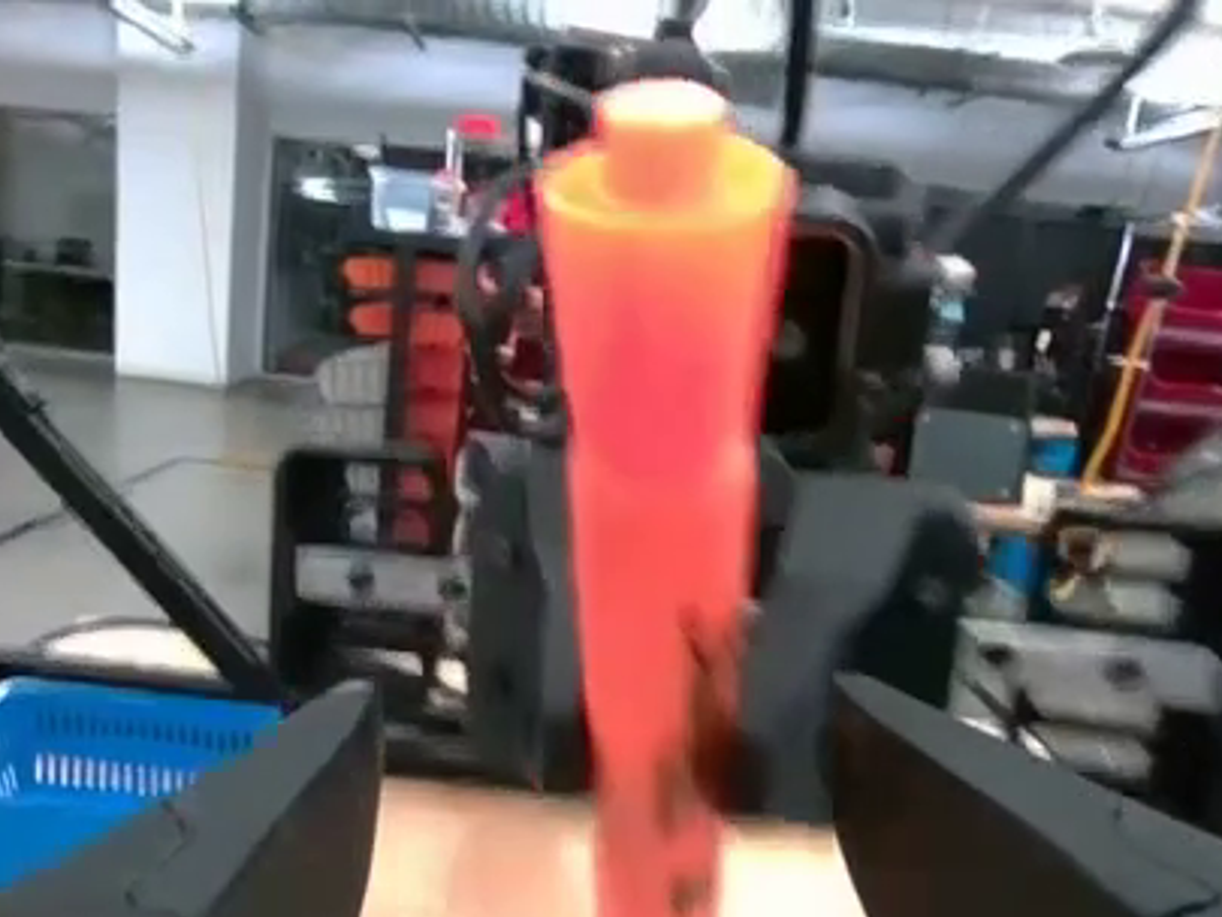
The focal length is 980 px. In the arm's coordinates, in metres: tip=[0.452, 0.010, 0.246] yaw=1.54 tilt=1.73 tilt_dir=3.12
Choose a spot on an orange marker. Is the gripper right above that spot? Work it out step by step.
Orange marker: at (665, 197)
Where the gripper would land: (594, 711)
Gap right in the picture ≈ -0.002 m
Gap up in the picture ≈ -0.014 m, ignoring height (the point only appears above the landing spot because of the viewpoint)
Picture right, in the arm's axes = (cos(yaw), sin(yaw)) = (cos(1.54), sin(1.54)) = (0.031, 1.000)
Picture up, in the arm's axes = (-sin(yaw), cos(yaw)) = (-1.000, 0.031)
Move = gap right * picture right + gap up * picture up = -0.002 * (0.031, 1.000) + (-0.014) * (-1.000, 0.031) = (0.014, -0.002) m
Goal = tip + move = (0.452, 0.010) + (0.014, -0.002) = (0.466, 0.008) m
Length of the move = sqrt(0.014^2 + (-0.002)^2) = 0.014 m
Lined up (within 0.02 m)? 0.014 < 0.02, so yes
